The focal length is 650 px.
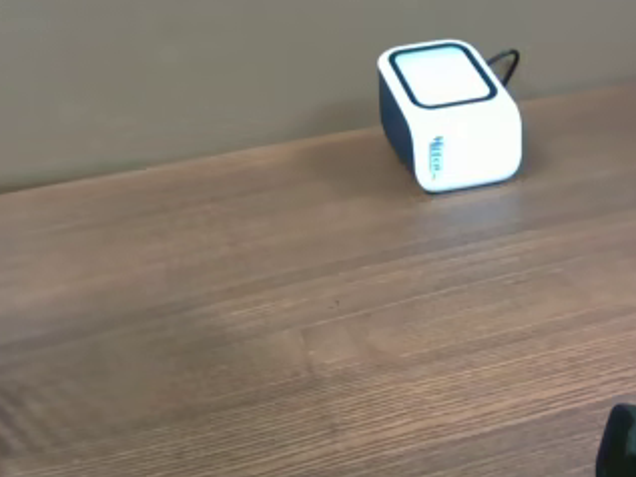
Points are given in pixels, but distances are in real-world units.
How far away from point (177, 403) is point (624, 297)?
0.882 ft

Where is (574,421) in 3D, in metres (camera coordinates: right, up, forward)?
(0.123, -0.088, 0.325)

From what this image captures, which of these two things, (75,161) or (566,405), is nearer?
(566,405)

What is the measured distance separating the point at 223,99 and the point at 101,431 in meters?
0.36

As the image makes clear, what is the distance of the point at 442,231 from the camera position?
0.48 meters

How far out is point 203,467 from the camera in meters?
0.31

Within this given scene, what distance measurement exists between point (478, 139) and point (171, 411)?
31.1cm

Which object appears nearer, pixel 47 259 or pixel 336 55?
pixel 47 259

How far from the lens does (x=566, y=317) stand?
0.39m

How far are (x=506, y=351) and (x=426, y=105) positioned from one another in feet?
0.74

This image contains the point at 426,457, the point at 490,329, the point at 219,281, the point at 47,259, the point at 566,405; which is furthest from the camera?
the point at 47,259

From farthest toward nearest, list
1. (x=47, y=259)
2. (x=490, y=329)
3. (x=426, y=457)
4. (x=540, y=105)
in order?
(x=540, y=105), (x=47, y=259), (x=490, y=329), (x=426, y=457)

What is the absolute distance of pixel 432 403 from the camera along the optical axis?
34.0cm

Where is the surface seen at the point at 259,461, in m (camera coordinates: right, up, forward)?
(-0.029, -0.107, 0.316)

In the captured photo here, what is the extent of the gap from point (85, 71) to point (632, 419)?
1.871 feet

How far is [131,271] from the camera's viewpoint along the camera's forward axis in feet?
1.52

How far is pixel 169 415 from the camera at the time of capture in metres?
0.34

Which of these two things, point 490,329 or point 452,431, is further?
point 490,329

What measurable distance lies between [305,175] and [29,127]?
0.857 feet

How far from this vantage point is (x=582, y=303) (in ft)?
1.31

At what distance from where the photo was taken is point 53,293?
446 millimetres

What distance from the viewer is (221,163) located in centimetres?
60.8

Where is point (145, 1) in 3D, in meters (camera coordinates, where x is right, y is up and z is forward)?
(-0.152, 0.209, 0.553)
